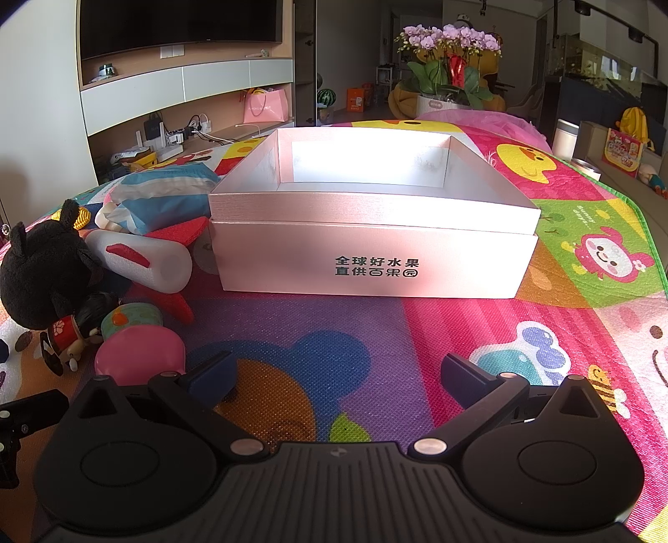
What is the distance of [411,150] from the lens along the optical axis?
0.313m

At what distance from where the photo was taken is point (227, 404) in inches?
5.23

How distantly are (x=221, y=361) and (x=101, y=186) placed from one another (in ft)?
1.532

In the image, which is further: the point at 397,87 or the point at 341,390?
the point at 397,87

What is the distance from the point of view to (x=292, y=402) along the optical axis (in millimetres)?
136

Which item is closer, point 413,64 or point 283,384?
point 283,384

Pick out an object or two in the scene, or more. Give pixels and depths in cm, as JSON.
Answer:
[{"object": "cartoon mat", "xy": [585, 293], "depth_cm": 22.9}, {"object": "empty pink box", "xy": [372, 255], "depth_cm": 17.4}]

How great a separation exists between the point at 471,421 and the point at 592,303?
0.258 meters

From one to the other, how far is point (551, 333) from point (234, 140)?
1831 millimetres

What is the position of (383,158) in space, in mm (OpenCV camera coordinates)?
(49, -133, 319)

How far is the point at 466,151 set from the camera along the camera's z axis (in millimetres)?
263

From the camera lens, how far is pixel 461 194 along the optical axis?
28.2 centimetres

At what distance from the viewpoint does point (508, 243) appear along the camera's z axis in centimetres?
16.5

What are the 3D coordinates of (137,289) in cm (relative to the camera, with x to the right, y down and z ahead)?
(-14.8, 0.6, 19.5)

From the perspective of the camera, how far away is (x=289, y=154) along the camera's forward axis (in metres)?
0.318

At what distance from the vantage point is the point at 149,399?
0.236 feet

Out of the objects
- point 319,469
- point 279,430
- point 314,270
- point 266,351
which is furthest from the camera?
point 314,270

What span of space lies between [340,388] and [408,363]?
38 millimetres
